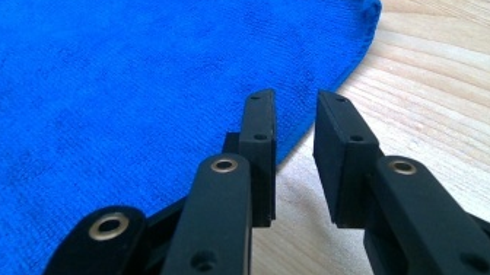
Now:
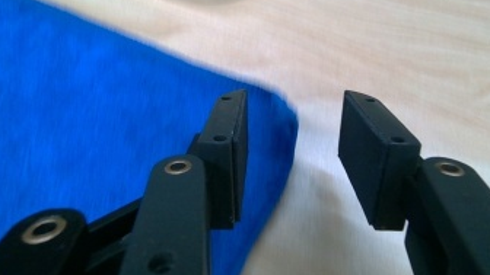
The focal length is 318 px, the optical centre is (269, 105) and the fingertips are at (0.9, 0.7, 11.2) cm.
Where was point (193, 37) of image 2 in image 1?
out of view
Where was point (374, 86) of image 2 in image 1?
[440, 7]
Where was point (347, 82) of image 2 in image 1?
[418, 3]
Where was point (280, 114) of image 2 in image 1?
[367, 1]
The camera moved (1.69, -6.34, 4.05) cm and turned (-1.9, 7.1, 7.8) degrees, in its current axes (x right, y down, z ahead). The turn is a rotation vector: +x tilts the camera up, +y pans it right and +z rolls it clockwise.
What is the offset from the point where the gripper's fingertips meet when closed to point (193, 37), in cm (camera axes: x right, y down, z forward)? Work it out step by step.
Match in image 1: out of view, so can't triangulate
Depth ≈ 16.6 cm
Right of the camera = (x − centre x) × depth / focal length = (193 − 269) × 16.6 / 318 = -4.0 cm
Down from the camera = (y − centre y) × depth / focal length = (37 − 105) × 16.6 / 318 = -3.5 cm
Offset = (right, down, depth) − fingertips = (-4.0, -3.5, 16.6) − (0.9, 0.7, 11.2) = (-4.9, -4.2, 5.4) cm
Is that point where the fingertips would close? no
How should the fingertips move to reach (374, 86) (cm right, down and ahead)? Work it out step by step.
Match in image 1: (440, 7)
Lens distortion: small
With the camera's turn undone = (440, 7) rotated by (1.9, -7.1, -7.8) degrees = (379, -18)
Disparity in y = -18 − 86 = -104 px
Pixels from centre = -18 − 105 = -123 px
Depth = (focal length × move down − pixels from centre × move ahead) / disparity = (318 × (-6.34) − (-123) × 4.05) / (-104) = (-2016.12 − (-498.15)) / (-104) = -1517.97 / (-104) = 14.6 cm
Right of the camera = (x − centre x) × depth / focal length = (374 − 269) × 14.6 / 318 = 4.8 cm
Down from the camera = (y − centre y) × depth / focal length = (86 − 105) × 14.6 / 318 = -0.9 cm
Offset = (right, down, depth) − fingertips = (4.8, -0.9, 14.6) − (0.9, 0.7, 11.2) = (3.9, -1.6, 3.4) cm
Is that point where the fingertips would close? no
